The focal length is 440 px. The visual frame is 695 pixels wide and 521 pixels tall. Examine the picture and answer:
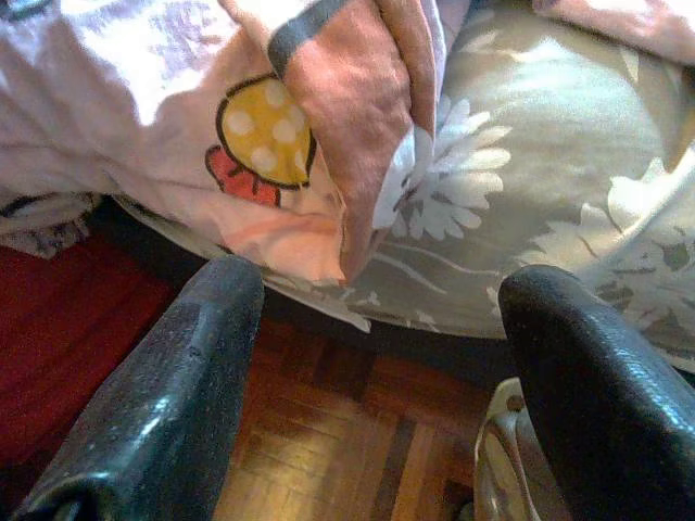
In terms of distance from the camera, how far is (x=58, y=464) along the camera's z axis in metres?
0.053

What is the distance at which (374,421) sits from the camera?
58.3 centimetres

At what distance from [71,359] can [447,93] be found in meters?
0.593

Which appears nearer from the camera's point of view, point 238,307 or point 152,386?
point 152,386

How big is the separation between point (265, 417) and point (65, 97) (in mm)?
460

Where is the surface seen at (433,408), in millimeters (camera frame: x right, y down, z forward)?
(103, 191, 577)

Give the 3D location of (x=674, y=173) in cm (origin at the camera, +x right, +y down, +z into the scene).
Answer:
(16.1, -4.5, 22.2)

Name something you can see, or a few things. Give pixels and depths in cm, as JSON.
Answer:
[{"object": "floor", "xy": [325, 435], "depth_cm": 58.7}]

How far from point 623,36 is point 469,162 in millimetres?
99

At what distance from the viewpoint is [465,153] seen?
0.807ft

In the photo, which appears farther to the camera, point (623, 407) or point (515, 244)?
point (515, 244)

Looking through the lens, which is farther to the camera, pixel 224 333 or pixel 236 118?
pixel 236 118

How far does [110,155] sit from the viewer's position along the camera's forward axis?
11.98 inches

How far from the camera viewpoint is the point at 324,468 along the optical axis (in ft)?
1.865

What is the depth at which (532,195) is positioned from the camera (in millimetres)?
243

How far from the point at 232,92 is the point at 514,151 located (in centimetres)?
16.3

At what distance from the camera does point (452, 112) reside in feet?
0.808

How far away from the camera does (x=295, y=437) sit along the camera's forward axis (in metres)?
0.592
